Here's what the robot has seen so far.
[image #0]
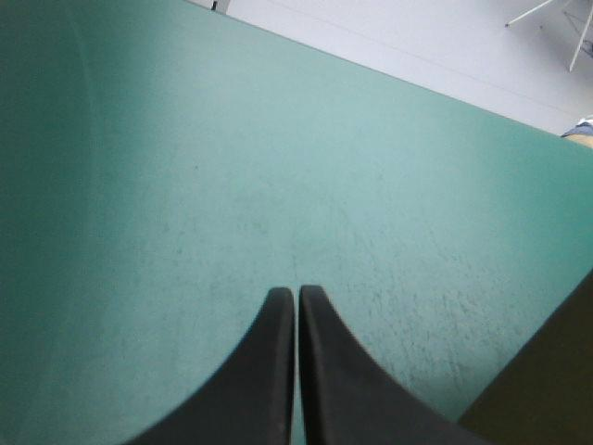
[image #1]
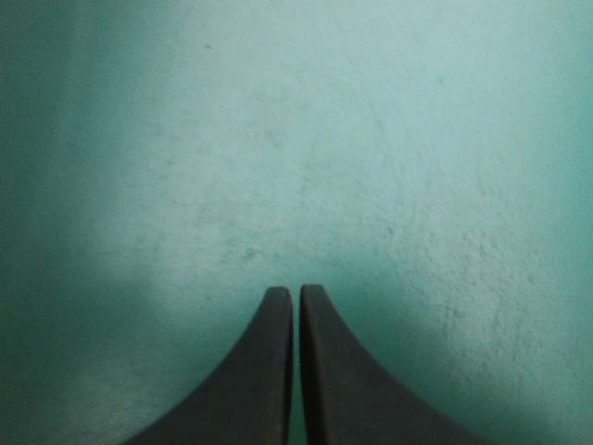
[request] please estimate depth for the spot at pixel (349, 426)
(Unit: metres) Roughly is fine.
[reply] Approx. 0.06 m.
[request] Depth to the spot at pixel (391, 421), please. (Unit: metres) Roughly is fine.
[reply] Approx. 0.06 m.
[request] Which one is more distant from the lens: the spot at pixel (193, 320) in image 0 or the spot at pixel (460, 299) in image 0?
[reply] The spot at pixel (460, 299) in image 0.
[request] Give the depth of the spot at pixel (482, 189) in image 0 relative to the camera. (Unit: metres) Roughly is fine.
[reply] Approx. 0.55 m.
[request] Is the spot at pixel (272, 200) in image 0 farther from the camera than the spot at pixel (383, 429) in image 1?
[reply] Yes.
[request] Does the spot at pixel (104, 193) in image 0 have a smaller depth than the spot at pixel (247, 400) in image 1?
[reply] No.
